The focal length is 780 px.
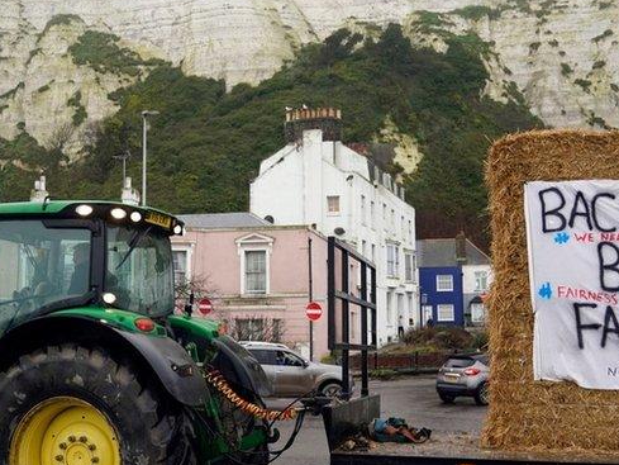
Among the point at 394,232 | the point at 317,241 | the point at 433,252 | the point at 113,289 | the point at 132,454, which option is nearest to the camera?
the point at 132,454

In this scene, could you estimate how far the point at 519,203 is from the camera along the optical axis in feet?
17.5

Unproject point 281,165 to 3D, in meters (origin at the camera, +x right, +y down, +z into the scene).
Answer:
(-1.60, -3.82, 44.99)

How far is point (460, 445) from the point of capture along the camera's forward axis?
217 inches

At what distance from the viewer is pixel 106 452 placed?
5303mm

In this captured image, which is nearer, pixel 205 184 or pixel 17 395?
pixel 17 395

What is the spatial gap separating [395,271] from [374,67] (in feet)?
123

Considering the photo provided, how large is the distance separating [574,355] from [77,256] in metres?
3.62

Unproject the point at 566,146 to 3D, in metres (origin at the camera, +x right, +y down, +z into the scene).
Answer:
(1.74, -0.58, 5.37)

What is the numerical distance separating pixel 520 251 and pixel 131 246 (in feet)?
9.78

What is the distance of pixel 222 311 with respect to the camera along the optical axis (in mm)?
34061

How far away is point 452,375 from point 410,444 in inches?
601

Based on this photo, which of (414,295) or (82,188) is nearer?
(414,295)

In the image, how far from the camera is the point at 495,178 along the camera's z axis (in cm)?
547

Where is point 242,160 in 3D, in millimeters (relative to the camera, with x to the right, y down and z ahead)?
(-5823, -6214, 68108)

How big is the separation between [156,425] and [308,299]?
28.4 metres

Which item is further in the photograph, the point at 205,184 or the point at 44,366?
the point at 205,184

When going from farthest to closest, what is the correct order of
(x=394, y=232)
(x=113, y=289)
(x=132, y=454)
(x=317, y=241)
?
(x=394, y=232), (x=317, y=241), (x=113, y=289), (x=132, y=454)

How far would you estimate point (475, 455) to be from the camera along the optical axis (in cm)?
489

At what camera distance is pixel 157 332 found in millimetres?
5848

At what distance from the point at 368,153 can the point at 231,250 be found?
23.5m

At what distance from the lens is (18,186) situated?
257 ft

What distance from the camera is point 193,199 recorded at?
204 ft
